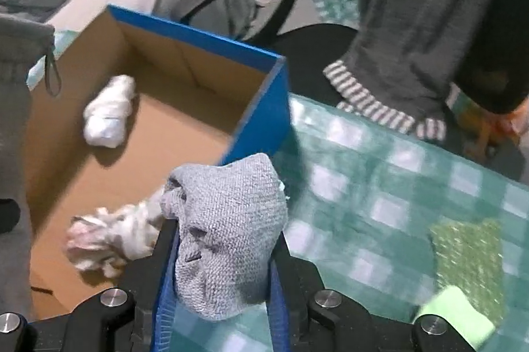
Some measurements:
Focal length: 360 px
the balled light-grey sock at (229, 210) camera distance = 3.7 inches
width (the balled light-grey sock at (229, 210)) = 1.2 inches
